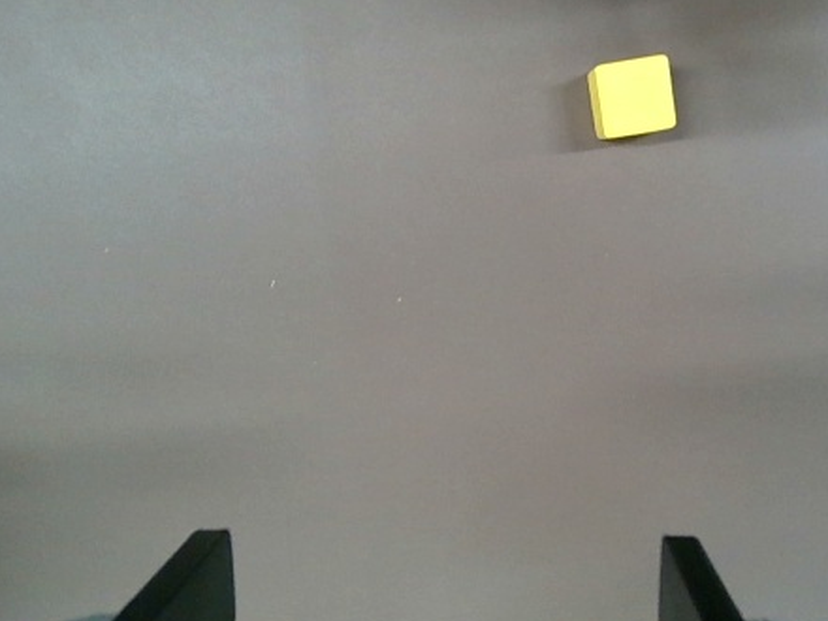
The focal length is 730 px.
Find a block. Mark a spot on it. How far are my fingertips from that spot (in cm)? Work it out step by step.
Where the fingertips would meet: pixel (453, 554), depth ≈ 16.4 cm
Block: pixel (631, 98), depth ≈ 49.3 cm
Ahead = object depth − fingertip depth = 49.3 − 16.4 = 32.9 cm
Right of the fingertips ≈ 9.9 cm
Down from the fingertips ≈ -18.9 cm
Total distance = √(ahead² + right² + down²) = √(32.9² + 9.9² + (-18.9)²) = 39.2 cm
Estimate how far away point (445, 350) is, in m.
0.58
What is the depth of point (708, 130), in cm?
54.3
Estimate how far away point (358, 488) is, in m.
0.60
